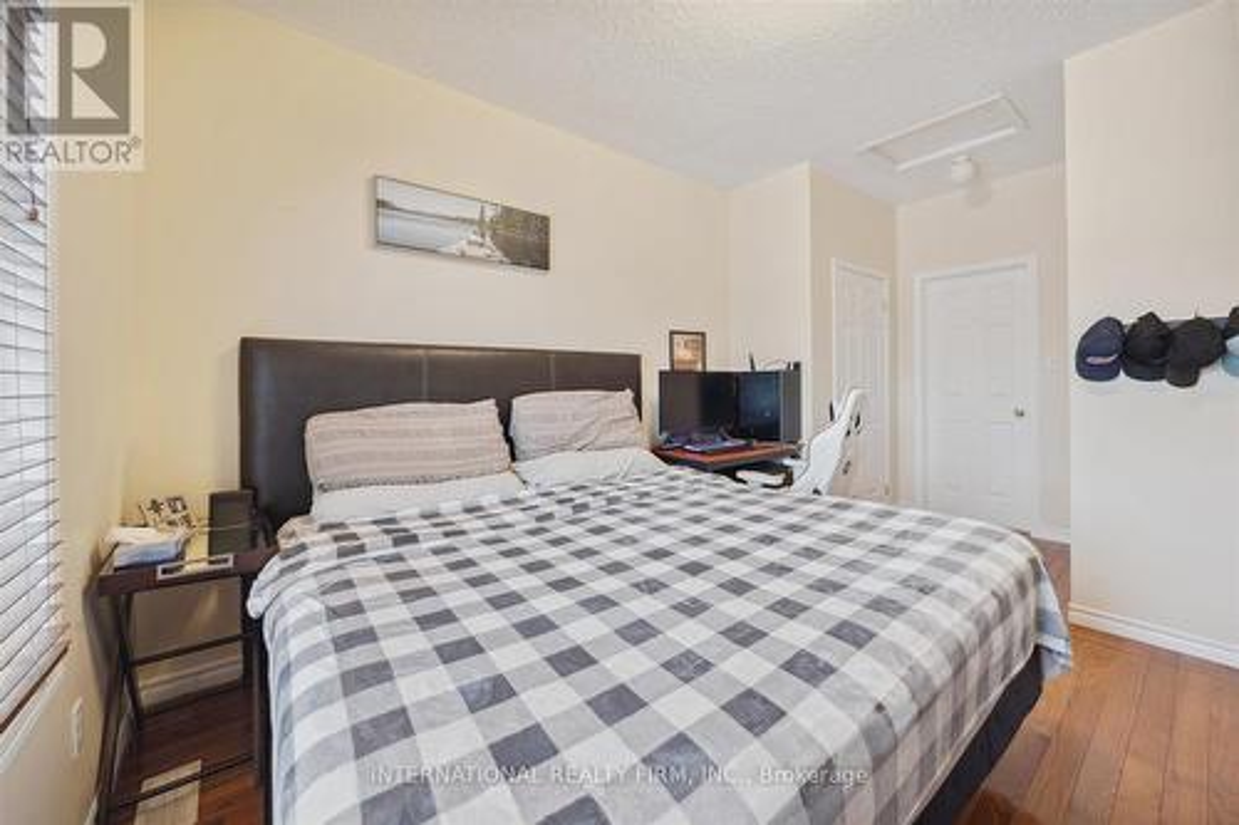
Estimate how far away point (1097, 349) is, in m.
2.189
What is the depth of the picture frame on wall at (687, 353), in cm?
350.6
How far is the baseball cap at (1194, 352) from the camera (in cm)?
197.8
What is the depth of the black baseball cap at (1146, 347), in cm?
207.6
